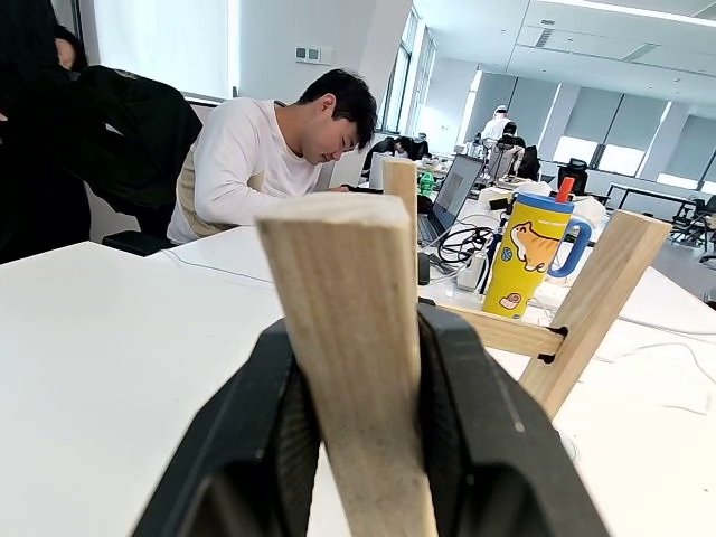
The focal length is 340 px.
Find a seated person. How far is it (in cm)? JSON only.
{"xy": [257, 157], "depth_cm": 87.3}
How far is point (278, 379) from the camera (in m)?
0.062
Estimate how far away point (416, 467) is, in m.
0.077
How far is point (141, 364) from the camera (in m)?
0.332
